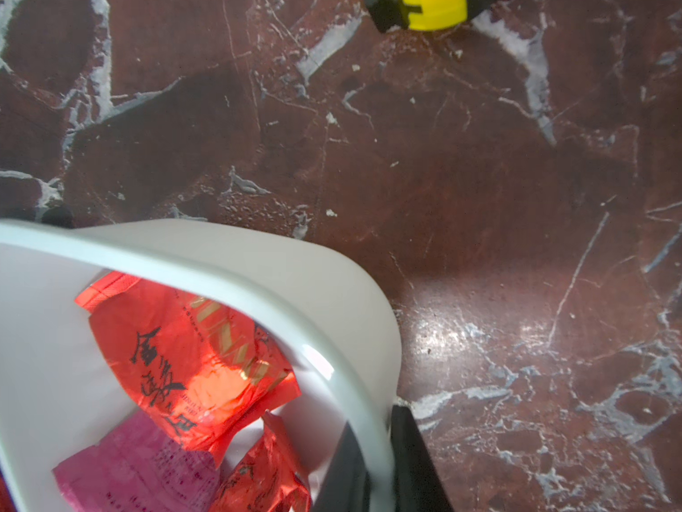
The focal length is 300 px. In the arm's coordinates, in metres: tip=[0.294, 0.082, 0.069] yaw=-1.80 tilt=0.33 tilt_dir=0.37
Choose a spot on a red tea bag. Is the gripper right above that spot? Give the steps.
Red tea bag: pixel (262, 490)
Where the gripper would land: (402, 334)
Error right in the image ≈ -0.059 m
Error up in the image ≈ -0.062 m
Image right, in the arm's axes = (cos(yaw), sin(yaw)) = (cos(-1.80), sin(-1.80)) = (-0.227, -0.974)
Image up, in the arm's axes = (-sin(yaw), cos(yaw)) = (0.974, -0.227)
Move = error right × image right + error up × image up = -0.059 × (-0.227, -0.974) + (-0.062) × (0.974, -0.227) = (-0.047, 0.072) m
Target = tip + move = (0.294, 0.082) + (-0.047, 0.072) = (0.247, 0.154) m
Distance to move = √((-0.047)² + 0.072²) = 0.086 m
Lined up (within 0.02 m)? 0.086 ≥ 0.02, so no
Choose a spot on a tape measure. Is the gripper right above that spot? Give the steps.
Tape measure: pixel (411, 7)
Where the gripper would land: (402, 334)
Error right in the image ≈ 0.003 m
Error up in the image ≈ 0.123 m
Image right, in the arm's axes = (cos(yaw), sin(yaw)) = (cos(-1.80), sin(-1.80)) = (-0.227, -0.974)
Image up, in the arm's axes = (-sin(yaw), cos(yaw)) = (0.974, -0.227)
Move = error right × image right + error up × image up = 0.003 × (-0.227, -0.974) + 0.123 × (0.974, -0.227) = (0.119, -0.031) m
Target = tip + move = (0.294, 0.082) + (0.119, -0.031) = (0.413, 0.051) m
Distance to move = √(0.119² + (-0.031)²) = 0.123 m
Lined up (within 0.02 m)? 0.123 ≥ 0.02, so no
